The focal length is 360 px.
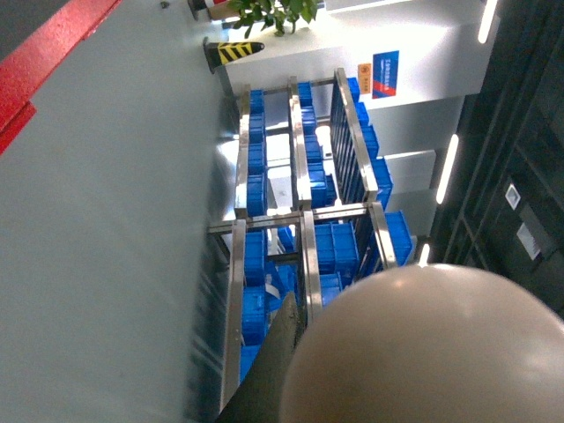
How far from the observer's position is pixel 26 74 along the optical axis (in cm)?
25.4

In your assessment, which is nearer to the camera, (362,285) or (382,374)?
(382,374)

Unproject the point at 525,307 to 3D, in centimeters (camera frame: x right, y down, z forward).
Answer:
(5.2, 1.9, 7.8)

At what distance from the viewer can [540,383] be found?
0.067m

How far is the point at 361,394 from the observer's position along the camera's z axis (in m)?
0.072

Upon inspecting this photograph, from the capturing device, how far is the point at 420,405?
68 mm

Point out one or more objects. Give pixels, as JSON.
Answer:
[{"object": "tray", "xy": [335, 248]}]

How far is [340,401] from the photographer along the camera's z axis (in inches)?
2.87

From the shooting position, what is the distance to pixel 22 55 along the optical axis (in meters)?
0.253

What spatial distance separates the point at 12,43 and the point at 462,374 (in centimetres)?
33.6

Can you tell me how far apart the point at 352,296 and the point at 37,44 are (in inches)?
12.35

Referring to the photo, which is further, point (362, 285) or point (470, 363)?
point (362, 285)

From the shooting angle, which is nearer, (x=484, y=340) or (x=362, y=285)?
(x=484, y=340)

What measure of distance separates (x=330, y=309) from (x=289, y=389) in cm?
2.2

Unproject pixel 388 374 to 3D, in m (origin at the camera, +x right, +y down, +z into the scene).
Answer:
(0.020, 0.032, 0.072)

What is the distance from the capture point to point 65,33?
304 mm

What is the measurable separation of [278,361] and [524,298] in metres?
0.062

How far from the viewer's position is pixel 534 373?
6.8 cm
